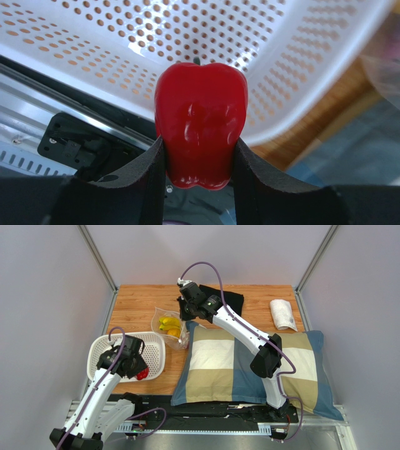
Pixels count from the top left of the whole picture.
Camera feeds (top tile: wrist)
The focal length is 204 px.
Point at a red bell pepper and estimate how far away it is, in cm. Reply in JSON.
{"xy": [201, 122], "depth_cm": 11.5}
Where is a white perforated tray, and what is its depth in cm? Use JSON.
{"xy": [291, 70], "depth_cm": 23.0}
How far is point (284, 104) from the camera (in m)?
0.22
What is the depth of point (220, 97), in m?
0.11
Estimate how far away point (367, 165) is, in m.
0.24
